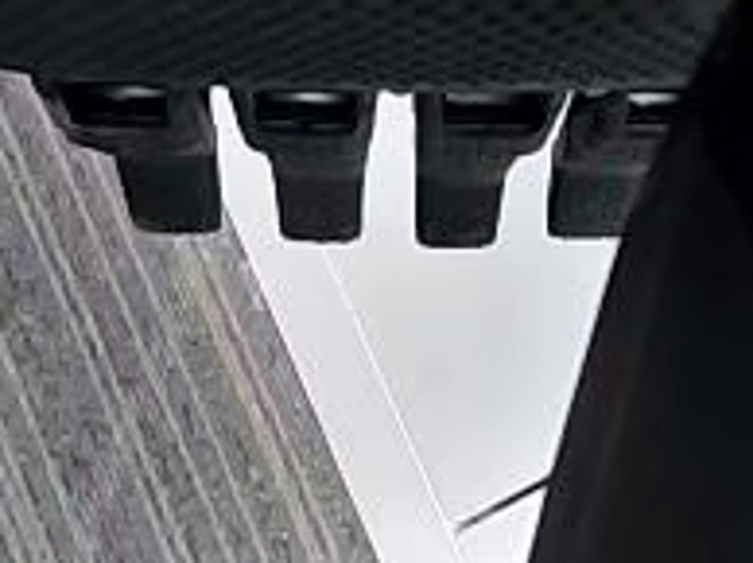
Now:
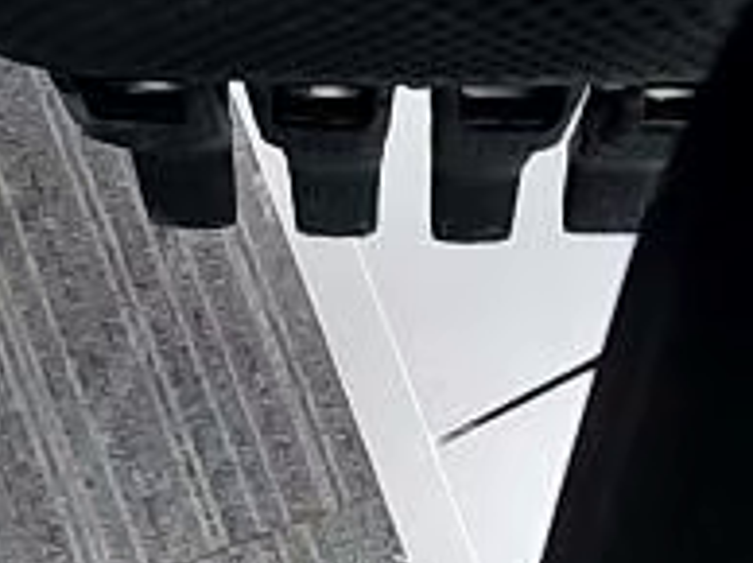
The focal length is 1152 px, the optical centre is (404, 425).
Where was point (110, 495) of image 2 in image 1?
out of view
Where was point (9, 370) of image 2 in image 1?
out of view
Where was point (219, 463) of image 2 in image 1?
out of view
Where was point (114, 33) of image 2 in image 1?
on the gripper
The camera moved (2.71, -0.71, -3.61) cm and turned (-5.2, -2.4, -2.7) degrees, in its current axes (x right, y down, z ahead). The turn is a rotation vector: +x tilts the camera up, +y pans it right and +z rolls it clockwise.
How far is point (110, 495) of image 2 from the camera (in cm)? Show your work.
Match in image 1: out of view, so can't triangulate
Estimated depth ≈ 61.4 cm
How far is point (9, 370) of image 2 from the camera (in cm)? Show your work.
Match in image 1: out of view, so can't triangulate
Estimated depth ≈ 61.0 cm
